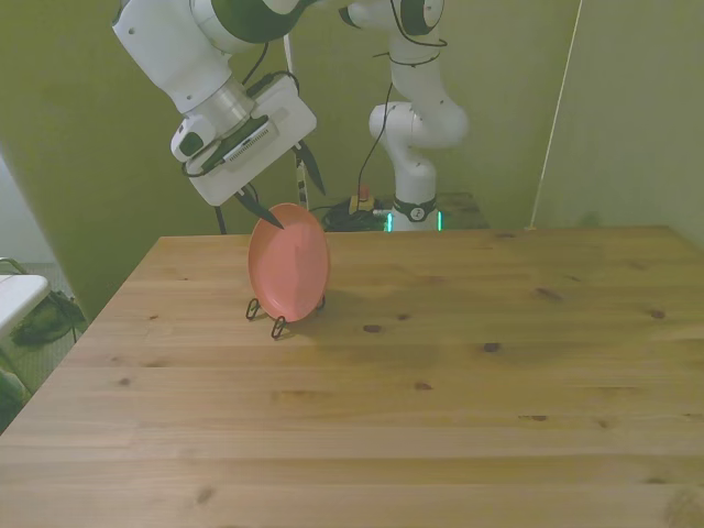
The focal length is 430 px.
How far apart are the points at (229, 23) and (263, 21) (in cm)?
4.1
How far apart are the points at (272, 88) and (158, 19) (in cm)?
15.6
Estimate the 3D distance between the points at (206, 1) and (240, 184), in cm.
22.6
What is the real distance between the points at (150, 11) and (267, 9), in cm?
12.8
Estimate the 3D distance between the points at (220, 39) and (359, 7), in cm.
38.9
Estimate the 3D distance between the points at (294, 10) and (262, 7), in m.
0.047
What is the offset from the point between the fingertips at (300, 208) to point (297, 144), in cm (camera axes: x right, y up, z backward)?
0.3, 8.5, 6.5
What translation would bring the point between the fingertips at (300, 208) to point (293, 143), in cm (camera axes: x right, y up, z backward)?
-0.4, 8.7, 6.5
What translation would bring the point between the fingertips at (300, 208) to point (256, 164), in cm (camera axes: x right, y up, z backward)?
-5.4, 5.3, 8.0
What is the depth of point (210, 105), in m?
0.532
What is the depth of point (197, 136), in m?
0.554
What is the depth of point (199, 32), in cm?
51.4
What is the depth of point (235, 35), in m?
0.507
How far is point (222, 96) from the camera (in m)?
0.534
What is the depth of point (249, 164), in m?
0.612
